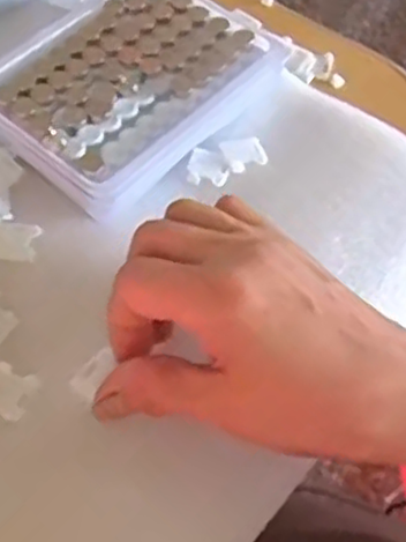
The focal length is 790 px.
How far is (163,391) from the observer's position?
0.288 metres

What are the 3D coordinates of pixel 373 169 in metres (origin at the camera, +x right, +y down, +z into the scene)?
(0.083, -0.050, 0.387)

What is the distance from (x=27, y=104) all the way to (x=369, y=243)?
172mm

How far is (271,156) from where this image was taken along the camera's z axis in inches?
15.21

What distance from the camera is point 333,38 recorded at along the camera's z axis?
45.7 centimetres

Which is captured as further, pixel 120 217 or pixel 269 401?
pixel 120 217

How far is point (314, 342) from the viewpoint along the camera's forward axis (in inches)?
10.51

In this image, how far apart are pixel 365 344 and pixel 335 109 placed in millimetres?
175

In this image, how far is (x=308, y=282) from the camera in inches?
11.15

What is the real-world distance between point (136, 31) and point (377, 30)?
1328mm

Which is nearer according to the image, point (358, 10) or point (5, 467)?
point (5, 467)

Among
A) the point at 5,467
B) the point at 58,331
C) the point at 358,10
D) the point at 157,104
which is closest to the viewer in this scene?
the point at 5,467

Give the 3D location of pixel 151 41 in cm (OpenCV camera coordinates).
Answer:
(-2.6, -11.4, 38.6)

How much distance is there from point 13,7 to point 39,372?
0.227 m

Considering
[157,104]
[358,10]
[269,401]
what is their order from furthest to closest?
[358,10]
[157,104]
[269,401]

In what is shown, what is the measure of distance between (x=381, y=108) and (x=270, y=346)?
237 millimetres

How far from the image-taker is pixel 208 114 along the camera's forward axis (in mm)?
380

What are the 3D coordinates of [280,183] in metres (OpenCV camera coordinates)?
(0.037, -0.042, 0.377)

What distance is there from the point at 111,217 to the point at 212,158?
67 mm

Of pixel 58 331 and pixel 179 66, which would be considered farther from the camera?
pixel 179 66

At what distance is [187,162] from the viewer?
1.254 feet

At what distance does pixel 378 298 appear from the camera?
363mm

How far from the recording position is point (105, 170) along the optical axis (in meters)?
0.346
